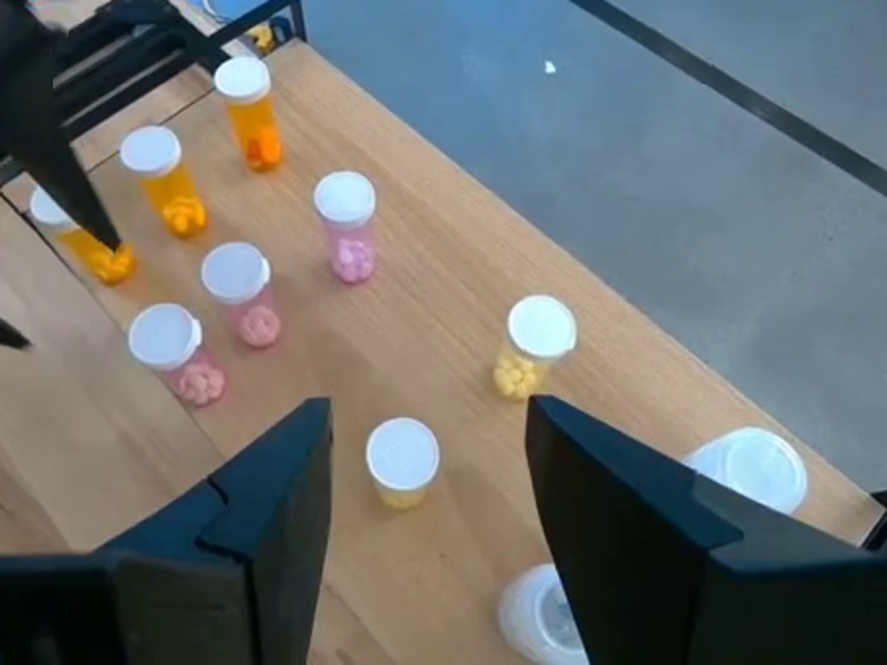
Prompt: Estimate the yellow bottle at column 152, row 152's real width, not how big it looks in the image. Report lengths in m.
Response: 0.026

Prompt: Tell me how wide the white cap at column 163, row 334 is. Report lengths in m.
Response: 0.026

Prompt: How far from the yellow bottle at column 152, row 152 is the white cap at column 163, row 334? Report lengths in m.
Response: 0.095

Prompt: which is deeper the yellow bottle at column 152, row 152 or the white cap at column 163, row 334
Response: yellow bottle

